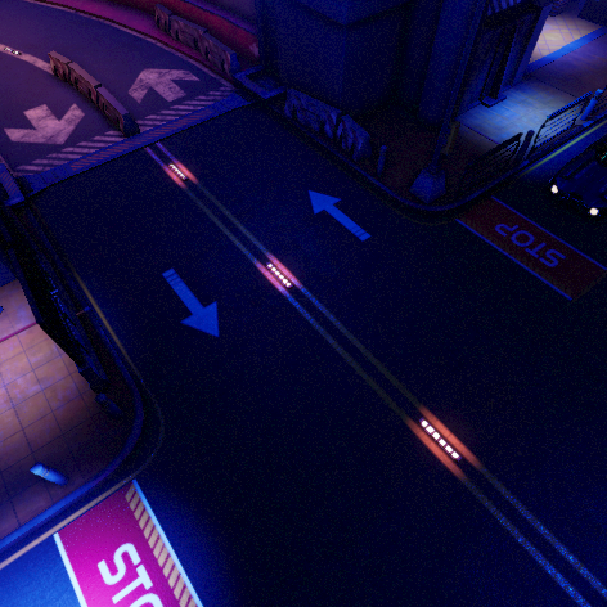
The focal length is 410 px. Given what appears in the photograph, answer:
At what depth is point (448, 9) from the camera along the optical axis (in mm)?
13621

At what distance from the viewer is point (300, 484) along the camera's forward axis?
28.6ft

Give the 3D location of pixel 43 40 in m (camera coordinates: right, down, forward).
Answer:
(-13.26, -13.25, 21.67)

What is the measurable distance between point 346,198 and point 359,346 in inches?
229

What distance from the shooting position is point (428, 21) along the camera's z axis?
14.7 metres

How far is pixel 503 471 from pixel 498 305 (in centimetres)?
462

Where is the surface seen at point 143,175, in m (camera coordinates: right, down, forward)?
(-5.79, -4.55, 15.10)

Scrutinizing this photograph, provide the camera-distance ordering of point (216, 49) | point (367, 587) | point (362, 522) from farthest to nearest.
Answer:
point (216, 49) → point (362, 522) → point (367, 587)

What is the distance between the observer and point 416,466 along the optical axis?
8.94 m

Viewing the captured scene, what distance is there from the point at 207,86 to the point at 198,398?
48.7 feet

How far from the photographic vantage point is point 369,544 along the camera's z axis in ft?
26.2

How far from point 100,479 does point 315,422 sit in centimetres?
488

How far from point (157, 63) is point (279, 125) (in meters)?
7.90

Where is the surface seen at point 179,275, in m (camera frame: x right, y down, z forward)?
(-3.71, -0.78, 12.27)

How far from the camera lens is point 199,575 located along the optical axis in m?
7.67

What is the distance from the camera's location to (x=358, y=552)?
26.0ft

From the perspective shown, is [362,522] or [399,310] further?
[399,310]

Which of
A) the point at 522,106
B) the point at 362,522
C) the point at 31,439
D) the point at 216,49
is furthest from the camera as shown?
the point at 216,49

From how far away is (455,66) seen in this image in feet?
48.2

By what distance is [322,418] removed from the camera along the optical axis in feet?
31.5

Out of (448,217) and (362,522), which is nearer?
(362,522)

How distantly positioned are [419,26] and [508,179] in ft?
20.0
